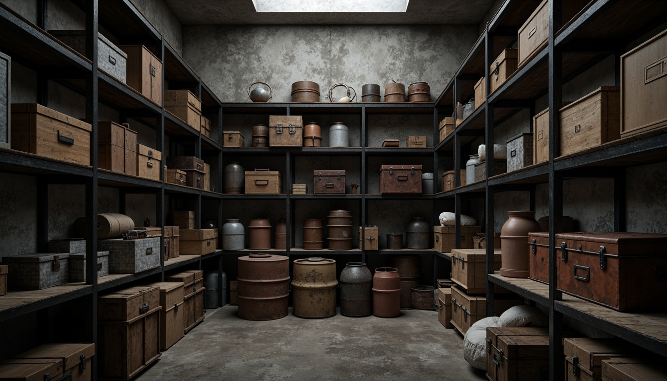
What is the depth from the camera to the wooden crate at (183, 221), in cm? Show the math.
Edge pixels: (173, 220), (194, 220)
Physical span across the line of sight ≈ 35.0 cm
Span in pixels = 194 − 173 = 21 px
Focal length ≈ 400 px
Depth = focal length × physical span / span in pixels = 400 × 35.0 / 21 = 666.7 cm
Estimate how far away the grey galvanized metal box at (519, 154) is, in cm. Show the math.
Edge pixels: (519, 134), (519, 169)
Physical span across the line of sight ≈ 34.3 cm
Span in pixels = 169 − 134 = 35 px
Depth = focal length × physical span / span in pixels = 400 × 34.3 / 35 = 392.0 cm
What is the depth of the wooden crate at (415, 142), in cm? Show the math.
Edge pixels: (406, 142), (426, 141)
Physical span across the line of sight ≈ 38.3 cm
Span in pixels = √((426 − 406)² + (142 − 141)²) = 20 px
Depth = focal length × physical span / span in pixels = 400 × 38.3 / 20 = 766.0 cm
